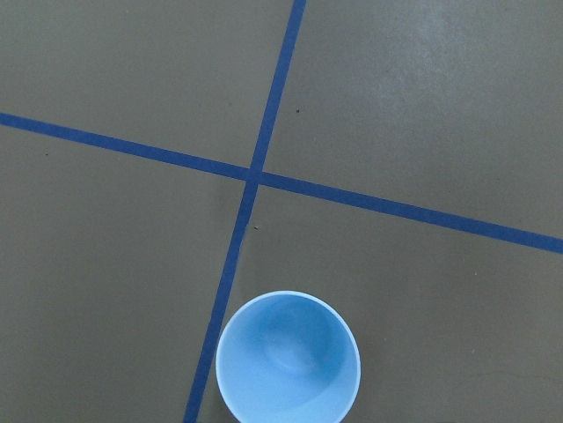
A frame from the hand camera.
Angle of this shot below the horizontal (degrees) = 81°
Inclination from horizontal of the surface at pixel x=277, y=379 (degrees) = 80°
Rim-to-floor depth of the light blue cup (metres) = 0.080m
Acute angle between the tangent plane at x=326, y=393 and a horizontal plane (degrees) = 83°
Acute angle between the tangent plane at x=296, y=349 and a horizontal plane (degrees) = 1°
